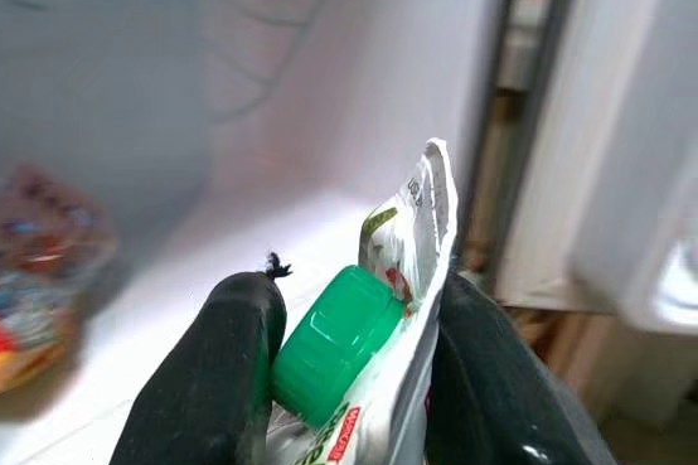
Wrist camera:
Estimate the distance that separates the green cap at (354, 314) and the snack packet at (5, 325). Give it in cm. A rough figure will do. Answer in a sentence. Taking depth into account, the green cap at (354, 314) and the snack packet at (5, 325) are 20 centimetres apart.
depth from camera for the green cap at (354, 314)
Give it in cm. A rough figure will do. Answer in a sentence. The estimated depth of the green cap at (354, 314) from the camera is 8 centimetres.
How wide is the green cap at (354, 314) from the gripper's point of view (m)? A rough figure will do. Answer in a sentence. In reality, the green cap at (354, 314) is 0.01 metres wide.
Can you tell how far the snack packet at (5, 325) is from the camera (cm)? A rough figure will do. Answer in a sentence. In this image, the depth of the snack packet at (5, 325) is roughly 23 centimetres.
